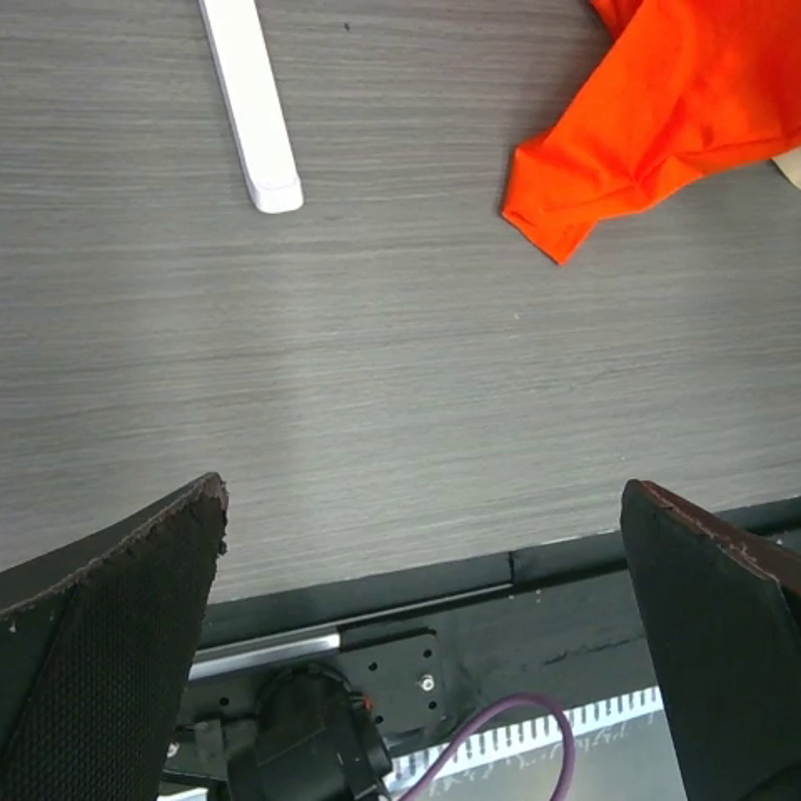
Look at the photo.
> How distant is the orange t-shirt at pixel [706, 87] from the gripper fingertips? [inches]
From the fingertips, the distance to the orange t-shirt at pixel [706, 87] comes to 15.9 in.
